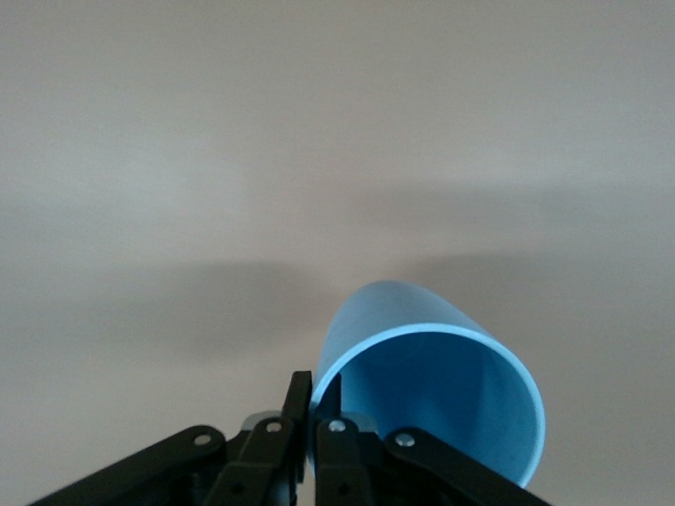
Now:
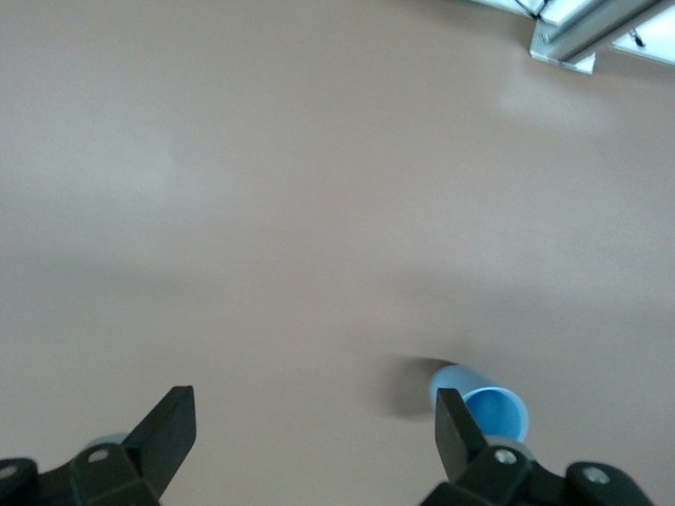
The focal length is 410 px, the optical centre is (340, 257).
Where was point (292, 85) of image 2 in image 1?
[410, 54]
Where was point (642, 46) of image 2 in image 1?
out of view
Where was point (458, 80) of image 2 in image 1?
out of view
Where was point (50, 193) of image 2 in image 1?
[109, 294]
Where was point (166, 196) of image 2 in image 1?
[267, 260]
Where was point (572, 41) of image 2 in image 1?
out of view
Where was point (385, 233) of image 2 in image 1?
[577, 236]
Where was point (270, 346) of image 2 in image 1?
hidden
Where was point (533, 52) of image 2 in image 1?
out of view
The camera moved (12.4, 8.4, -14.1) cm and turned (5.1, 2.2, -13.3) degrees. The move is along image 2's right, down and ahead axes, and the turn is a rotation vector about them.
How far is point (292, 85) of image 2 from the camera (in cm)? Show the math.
In image 1: (410, 54)
Lens distortion: small
Corrected for the turn = (410, 54) rotated by (-5.1, -2.2, 13.3) degrees = (430, 117)
Disparity in x = 430 − 292 = 138 px
Pixels from centre = 430 − 340 = 90 px
Depth = (focal length × move right − pixels from centre × move ahead) / disparity = (410 × 12.4 − 90 × (-14.1)) / 138 = (5084 − (-1269)) / 138 = 6353 / 138 = 46.0 cm
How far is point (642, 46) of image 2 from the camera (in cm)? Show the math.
In image 1: out of view, so can't triangulate
Estimated depth ≈ 48.0 cm
